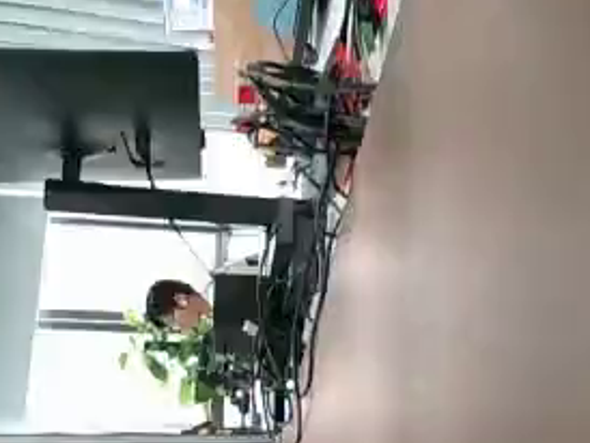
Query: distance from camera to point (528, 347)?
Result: 25.7 centimetres
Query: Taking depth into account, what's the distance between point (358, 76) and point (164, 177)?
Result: 58.4 centimetres
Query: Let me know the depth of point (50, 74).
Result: 93.1 centimetres
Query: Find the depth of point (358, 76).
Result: 67.9 centimetres
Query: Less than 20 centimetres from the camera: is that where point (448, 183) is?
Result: no
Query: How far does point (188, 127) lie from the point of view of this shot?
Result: 106.4 centimetres
